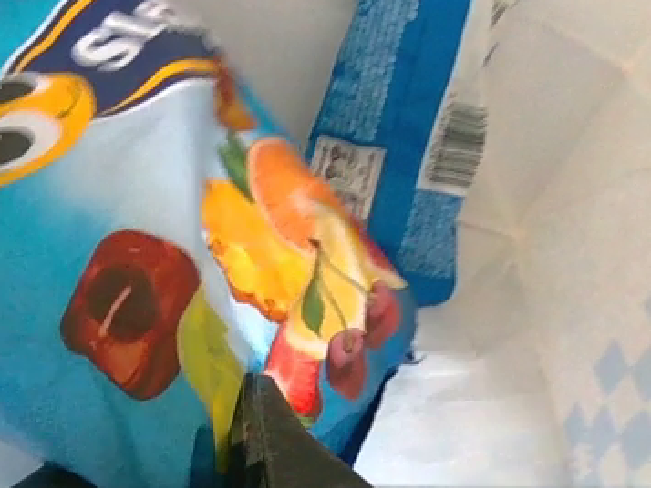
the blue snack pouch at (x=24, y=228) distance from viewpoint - 12.1 centimetres
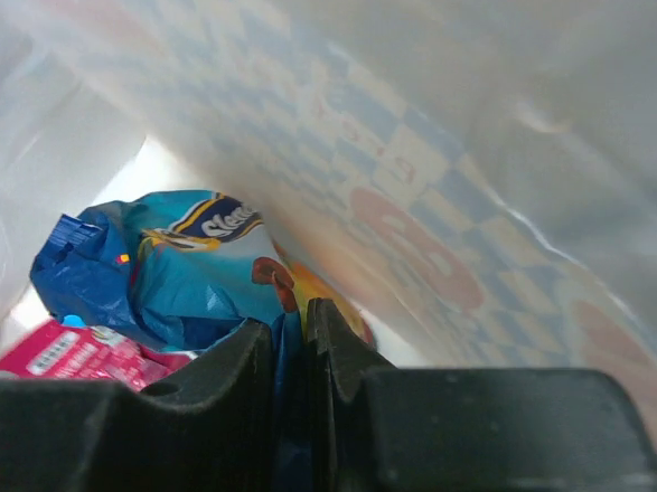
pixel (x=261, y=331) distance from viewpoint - 10.6 centimetres
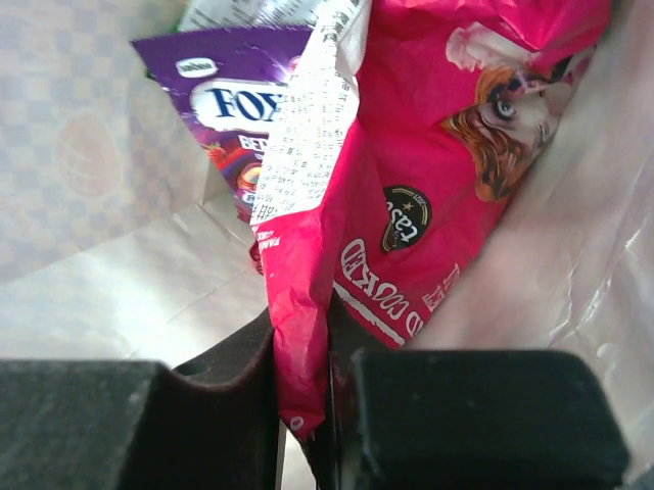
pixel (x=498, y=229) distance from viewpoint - 24.2 centimetres
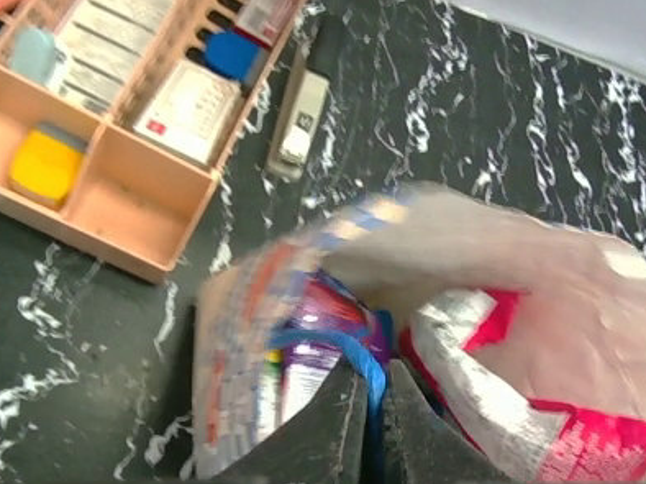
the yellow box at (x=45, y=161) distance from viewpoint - 47.0 centimetres
